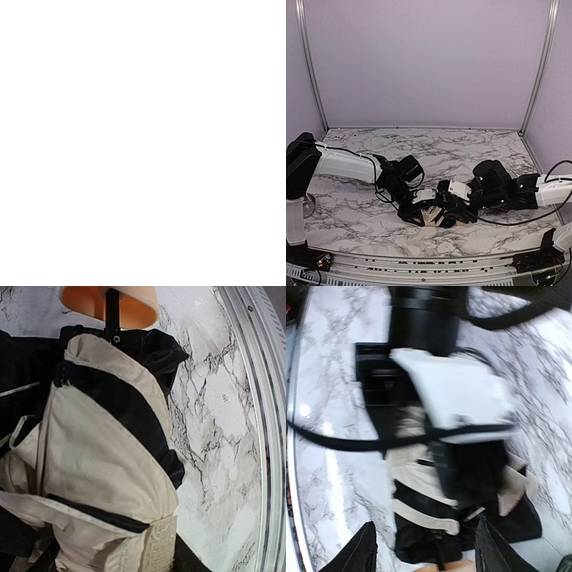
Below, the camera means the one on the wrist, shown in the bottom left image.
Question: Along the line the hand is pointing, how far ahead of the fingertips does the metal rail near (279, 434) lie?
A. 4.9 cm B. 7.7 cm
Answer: B

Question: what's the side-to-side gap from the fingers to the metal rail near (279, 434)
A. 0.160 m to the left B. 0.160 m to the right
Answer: B

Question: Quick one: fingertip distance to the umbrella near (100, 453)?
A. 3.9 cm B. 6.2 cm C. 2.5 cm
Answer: B

